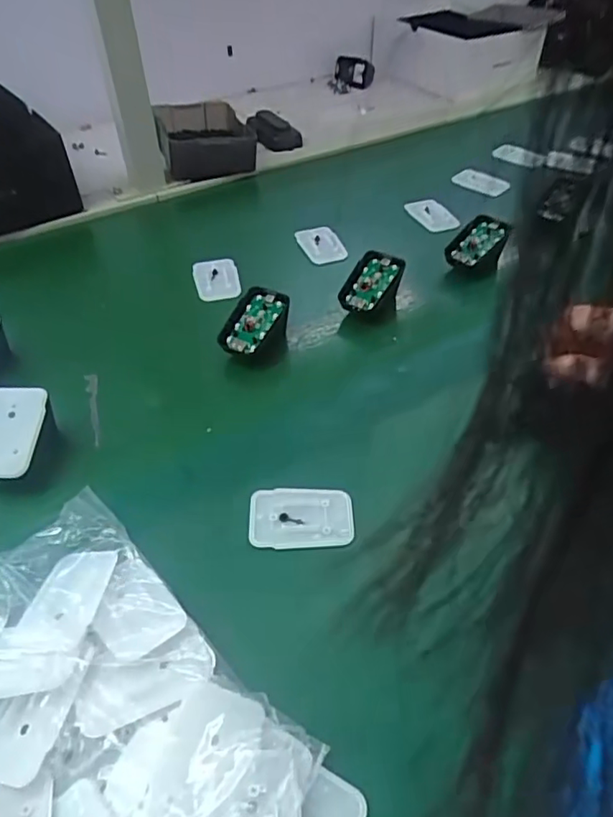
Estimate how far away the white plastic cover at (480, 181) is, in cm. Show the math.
Edges: (455, 174), (507, 190)
Real span ≈ 7.4 cm
Span in pixels = sqrt((507 - 455)^2 + (190 - 174)^2) = 54 px
Focal length ≈ 560 px
Depth = focal length * real span / span in pixels = 560 * 7.4 / 54 = 76.7 cm
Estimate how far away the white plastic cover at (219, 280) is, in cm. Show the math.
Edges: (194, 284), (239, 277)
Real span ≈ 4.8 cm
Span in pixels = sqrt((239 - 194)^2 + (284 - 277)^2) = 46 px
Depth = focal length * real span / span in pixels = 560 * 4.8 / 46 = 58.4 cm
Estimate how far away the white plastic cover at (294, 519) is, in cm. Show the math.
Edges: (248, 519), (354, 519)
Real span ≈ 7.2 cm
Span in pixels = 354 - 248 = 106 px
Depth = focal length * real span / span in pixels = 560 * 7.2 / 106 = 38.0 cm
